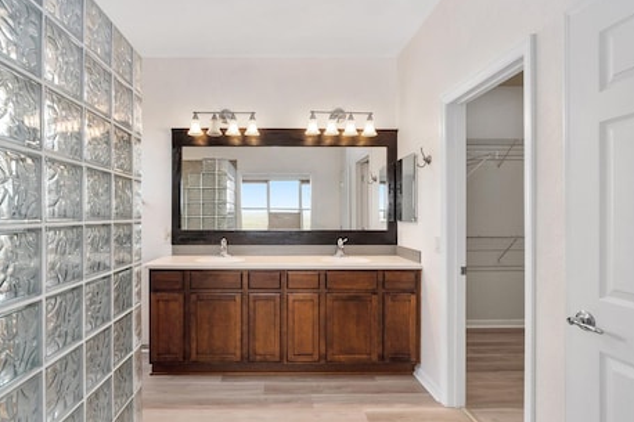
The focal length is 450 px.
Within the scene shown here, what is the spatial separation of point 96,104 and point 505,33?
1.85 m

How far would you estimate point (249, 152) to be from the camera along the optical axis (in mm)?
4090

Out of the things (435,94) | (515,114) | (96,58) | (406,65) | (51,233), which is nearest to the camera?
(51,233)

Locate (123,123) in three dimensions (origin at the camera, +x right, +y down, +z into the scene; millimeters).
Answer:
(-811, -366, 1838)

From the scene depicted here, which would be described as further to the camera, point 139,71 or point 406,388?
point 406,388

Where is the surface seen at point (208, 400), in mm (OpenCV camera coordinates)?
(-737, 1279, 3010)

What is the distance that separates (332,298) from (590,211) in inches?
85.7

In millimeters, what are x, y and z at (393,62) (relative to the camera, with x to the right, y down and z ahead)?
(680, -1335, 4159)

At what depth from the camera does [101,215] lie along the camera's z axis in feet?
5.20

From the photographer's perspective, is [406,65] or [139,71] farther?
[406,65]

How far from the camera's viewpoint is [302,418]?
9.10 ft

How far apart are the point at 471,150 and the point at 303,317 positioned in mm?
2683

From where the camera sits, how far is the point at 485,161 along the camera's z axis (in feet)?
16.4

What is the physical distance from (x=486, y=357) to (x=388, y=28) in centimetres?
284

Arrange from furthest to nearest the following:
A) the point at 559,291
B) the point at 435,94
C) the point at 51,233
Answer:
1. the point at 435,94
2. the point at 559,291
3. the point at 51,233

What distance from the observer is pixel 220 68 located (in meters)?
4.02

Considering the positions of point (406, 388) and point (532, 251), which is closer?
point (532, 251)

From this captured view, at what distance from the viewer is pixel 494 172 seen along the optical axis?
503 centimetres

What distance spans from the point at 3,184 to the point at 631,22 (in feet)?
5.86

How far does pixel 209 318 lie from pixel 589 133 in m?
2.75

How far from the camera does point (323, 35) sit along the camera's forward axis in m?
3.57

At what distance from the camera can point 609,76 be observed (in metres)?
1.53

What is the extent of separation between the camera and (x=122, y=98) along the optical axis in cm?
182
